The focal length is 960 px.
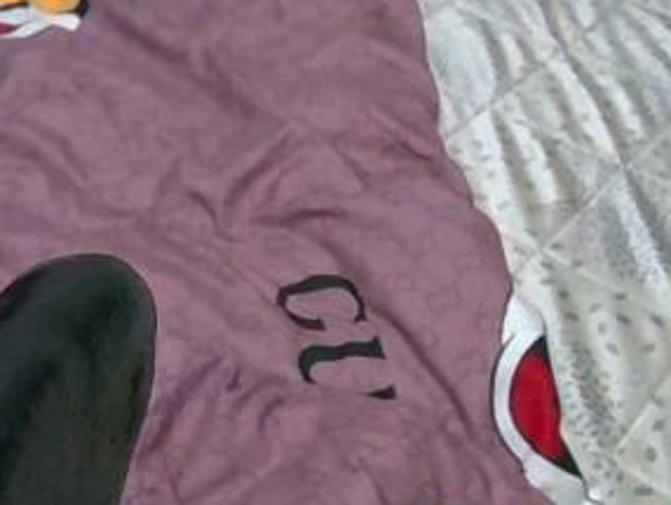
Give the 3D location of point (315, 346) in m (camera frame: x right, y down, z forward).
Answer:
(-0.009, 0.043, 0.435)

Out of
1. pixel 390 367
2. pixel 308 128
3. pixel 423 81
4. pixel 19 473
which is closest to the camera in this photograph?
pixel 19 473

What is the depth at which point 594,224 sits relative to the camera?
0.534 meters

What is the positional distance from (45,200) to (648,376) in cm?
32.2

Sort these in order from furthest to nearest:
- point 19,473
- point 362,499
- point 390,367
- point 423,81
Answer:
point 423,81
point 390,367
point 362,499
point 19,473

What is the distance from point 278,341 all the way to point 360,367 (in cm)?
3.9

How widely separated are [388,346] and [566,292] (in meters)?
0.119

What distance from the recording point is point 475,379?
411 millimetres

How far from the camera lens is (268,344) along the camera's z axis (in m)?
0.430

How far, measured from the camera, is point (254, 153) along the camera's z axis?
51.6cm

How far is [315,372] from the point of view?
0.424 metres

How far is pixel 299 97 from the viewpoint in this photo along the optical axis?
556 mm

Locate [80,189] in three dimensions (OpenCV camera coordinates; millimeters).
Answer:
(-134, -33, 512)

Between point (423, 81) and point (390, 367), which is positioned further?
point (423, 81)

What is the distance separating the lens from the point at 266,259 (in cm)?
48.1

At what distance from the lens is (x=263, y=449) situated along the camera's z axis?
380mm

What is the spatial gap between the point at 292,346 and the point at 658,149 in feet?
0.945

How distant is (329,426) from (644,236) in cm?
24.1

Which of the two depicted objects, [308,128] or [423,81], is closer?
[308,128]

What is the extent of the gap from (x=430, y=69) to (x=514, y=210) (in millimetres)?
142

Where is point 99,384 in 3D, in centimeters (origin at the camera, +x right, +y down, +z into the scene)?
(-2.1, 1.2, 8.8)

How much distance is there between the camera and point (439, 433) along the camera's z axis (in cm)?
38.0
